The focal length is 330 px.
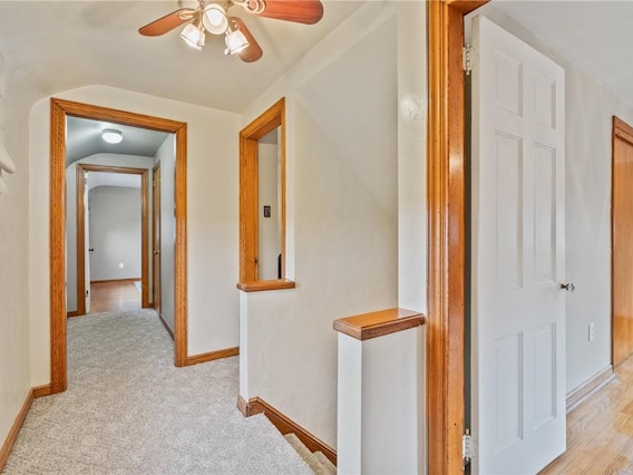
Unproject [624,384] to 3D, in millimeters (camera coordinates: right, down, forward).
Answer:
(2394, 1138, 2517)

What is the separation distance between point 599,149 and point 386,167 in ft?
5.84

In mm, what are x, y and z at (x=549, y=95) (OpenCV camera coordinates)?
(1192, -726, 1657)

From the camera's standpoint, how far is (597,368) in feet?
8.23

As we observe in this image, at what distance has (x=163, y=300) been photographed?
13.4 feet

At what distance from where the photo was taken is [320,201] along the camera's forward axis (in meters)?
2.35

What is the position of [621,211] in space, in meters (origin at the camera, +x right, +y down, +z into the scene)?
(2.74, -0.24, 2.91)

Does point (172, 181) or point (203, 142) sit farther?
point (172, 181)

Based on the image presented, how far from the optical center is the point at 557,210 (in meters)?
1.66

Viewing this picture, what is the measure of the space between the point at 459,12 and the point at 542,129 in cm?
74

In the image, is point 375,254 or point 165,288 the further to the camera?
point 165,288

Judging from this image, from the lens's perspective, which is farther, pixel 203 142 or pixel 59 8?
pixel 203 142

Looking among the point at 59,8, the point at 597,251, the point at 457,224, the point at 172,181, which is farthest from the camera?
the point at 172,181

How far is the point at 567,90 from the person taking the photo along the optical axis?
2.17m

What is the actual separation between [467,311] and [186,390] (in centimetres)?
197

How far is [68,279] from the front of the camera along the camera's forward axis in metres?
4.40

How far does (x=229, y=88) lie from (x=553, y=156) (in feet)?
7.07

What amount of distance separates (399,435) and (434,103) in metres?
1.22

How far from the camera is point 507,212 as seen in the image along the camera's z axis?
143cm

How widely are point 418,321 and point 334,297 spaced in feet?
4.17

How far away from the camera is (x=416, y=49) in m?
1.29

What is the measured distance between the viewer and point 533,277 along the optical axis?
5.07ft

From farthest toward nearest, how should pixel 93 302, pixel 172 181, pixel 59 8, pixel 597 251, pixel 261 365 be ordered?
pixel 93 302
pixel 172 181
pixel 597 251
pixel 261 365
pixel 59 8
